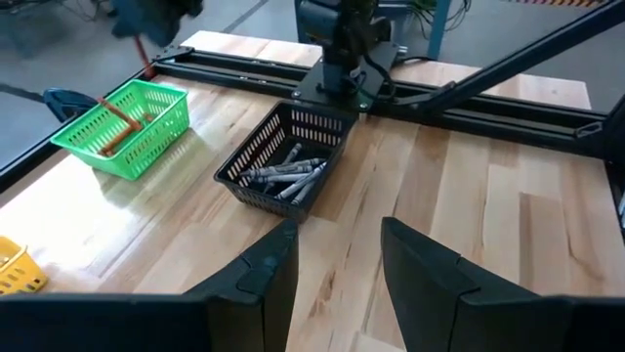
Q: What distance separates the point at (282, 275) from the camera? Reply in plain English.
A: I'd estimate 7.2 cm.
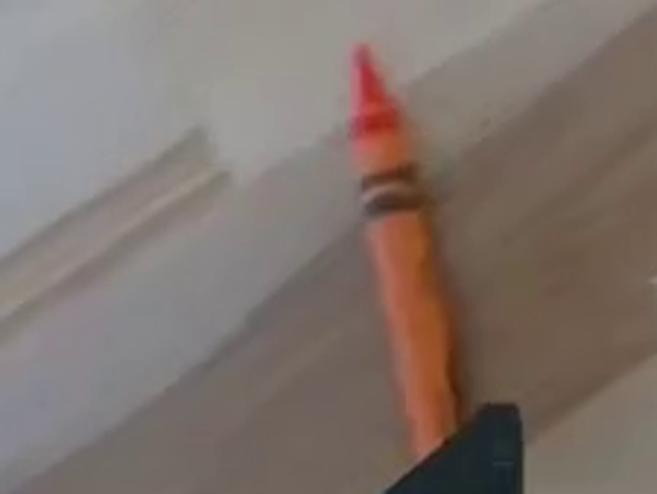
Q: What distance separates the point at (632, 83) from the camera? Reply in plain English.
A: I'd estimate 13.6 cm.
